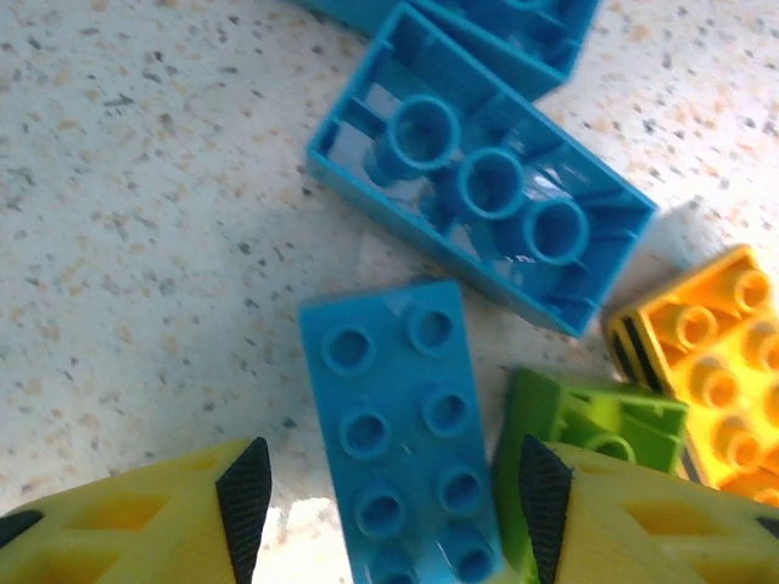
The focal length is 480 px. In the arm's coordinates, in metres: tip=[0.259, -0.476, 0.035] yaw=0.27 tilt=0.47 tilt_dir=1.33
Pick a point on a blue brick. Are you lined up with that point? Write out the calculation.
Blue brick: pixel (396, 426)
Spot straight below the gripper: (395, 465)
Offset right in the image ≈ -0.001 m
Offset up in the image ≈ 0.009 m
Image right, in the arm's axes = (cos(yaw), sin(yaw)) = (cos(0.27), sin(0.27)) = (0.964, 0.267)
Image up, in the arm's axes = (-sin(yaw), cos(yaw)) = (-0.267, 0.964)
Move = offset right × image right + offset up × image up = -0.001 × (0.964, 0.267) + 0.009 × (-0.267, 0.964) = (-0.003, 0.008) m
New position = tip + move = (0.259, -0.476) + (-0.003, 0.008) = (0.256, -0.468) m
Distance to move = √((-0.003)² + 0.008²) = 0.009 m
Lined up (within 0.02 m)? 0.009 < 0.02, so yes
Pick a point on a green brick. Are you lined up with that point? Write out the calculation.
Green brick: pixel (597, 420)
Spot straight below the gripper: (395, 465)
Offset right in the image ≈ 0.044 m
Offset up in the image ≈ 0.005 m
Image right, in the arm's axes = (cos(yaw), sin(yaw)) = (cos(0.27), sin(0.27)) = (0.964, 0.267)
Image up, in the arm's axes = (-sin(yaw), cos(yaw)) = (-0.267, 0.964)
Move = offset right × image right + offset up × image up = 0.044 × (0.964, 0.267) + 0.005 × (-0.267, 0.964) = (0.041, 0.017) m
New position = tip + move = (0.259, -0.476) + (0.041, 0.017) = (0.300, -0.459) m
Distance to move = √(0.041² + 0.017²) = 0.044 m
Lined up (within 0.02 m)? 0.044 ≥ 0.02, so no
